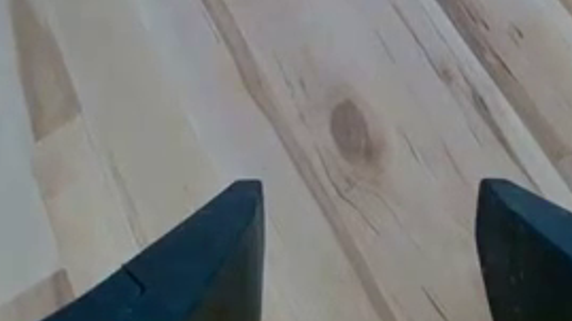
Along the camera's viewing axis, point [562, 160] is 0.28 meters out.
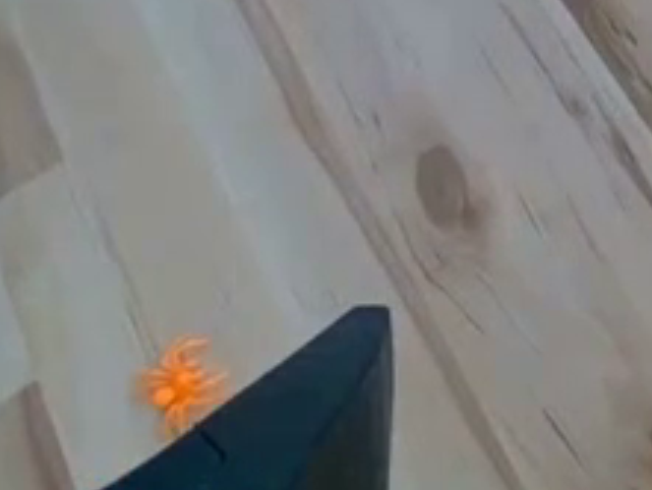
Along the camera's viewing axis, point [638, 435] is 0.27 meters out.
